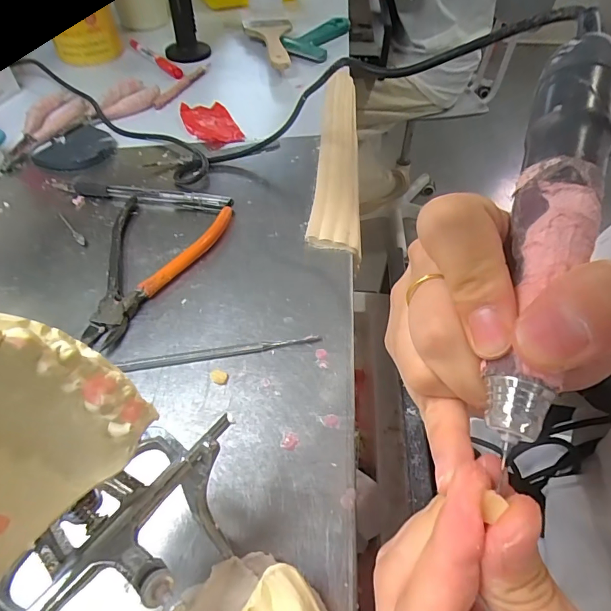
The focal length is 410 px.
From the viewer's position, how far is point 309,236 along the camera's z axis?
0.32 meters

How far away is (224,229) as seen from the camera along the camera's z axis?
330 mm

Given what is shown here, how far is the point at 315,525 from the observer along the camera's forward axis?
20.2 centimetres

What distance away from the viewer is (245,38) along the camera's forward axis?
1.866ft

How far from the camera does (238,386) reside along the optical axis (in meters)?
0.25

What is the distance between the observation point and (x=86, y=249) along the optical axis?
0.32 metres

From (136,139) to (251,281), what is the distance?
0.23 metres

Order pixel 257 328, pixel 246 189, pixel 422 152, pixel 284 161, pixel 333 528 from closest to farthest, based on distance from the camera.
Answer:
pixel 333 528 < pixel 257 328 < pixel 246 189 < pixel 284 161 < pixel 422 152

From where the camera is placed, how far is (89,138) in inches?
16.01

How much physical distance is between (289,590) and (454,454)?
0.297 feet

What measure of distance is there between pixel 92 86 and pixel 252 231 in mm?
300

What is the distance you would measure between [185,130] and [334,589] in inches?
16.43

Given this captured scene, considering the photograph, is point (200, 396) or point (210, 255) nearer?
point (200, 396)

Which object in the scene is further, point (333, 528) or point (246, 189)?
point (246, 189)

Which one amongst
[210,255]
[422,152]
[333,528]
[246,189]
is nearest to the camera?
[333,528]

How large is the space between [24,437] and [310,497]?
14.5 centimetres

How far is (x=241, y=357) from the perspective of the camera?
0.856 feet

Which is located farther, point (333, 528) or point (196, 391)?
point (196, 391)

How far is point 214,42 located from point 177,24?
0.06 m

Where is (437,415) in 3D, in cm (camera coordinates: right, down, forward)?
(4.4, 3.7, 13.9)

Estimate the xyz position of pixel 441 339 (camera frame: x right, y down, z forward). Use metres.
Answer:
(0.041, 0.010, 0.125)

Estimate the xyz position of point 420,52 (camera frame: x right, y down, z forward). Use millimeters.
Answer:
(271, -595, 974)

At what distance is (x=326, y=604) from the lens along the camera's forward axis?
180mm
